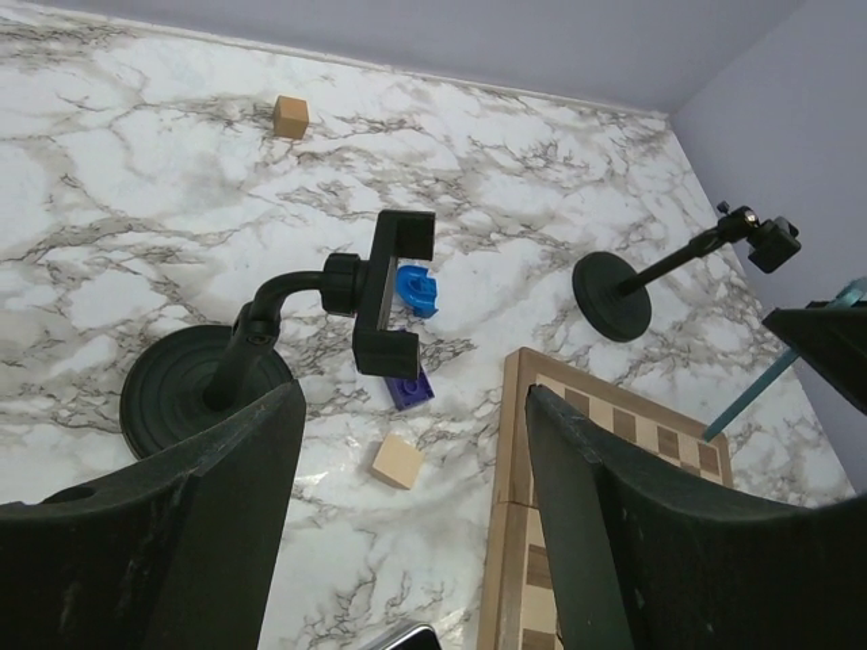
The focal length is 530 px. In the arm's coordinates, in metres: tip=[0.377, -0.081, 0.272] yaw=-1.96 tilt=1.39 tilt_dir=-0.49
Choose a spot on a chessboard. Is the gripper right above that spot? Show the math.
Chessboard: at (519, 610)
Where the gripper would land: (243, 522)
Offset right in the image ≈ 0.203 m
Offset up in the image ≈ -0.052 m
Image right, in the arm's axes = (cos(yaw), sin(yaw)) = (cos(-1.96), sin(-1.96)) = (-0.379, -0.925)
Image up, in the arm's axes = (-sin(yaw), cos(yaw)) = (0.925, -0.379)
Move = offset right × image right + offset up × image up = 0.203 × (-0.379, -0.925) + (-0.052) × (0.925, -0.379) = (-0.125, -0.168) m
Target = tip + move = (0.377, -0.081) + (-0.125, -0.168) = (0.252, -0.249) m
Distance to move = √((-0.125)² + (-0.168)²) = 0.209 m
Lined up (within 0.02 m)? 0.209 ≥ 0.02, so no
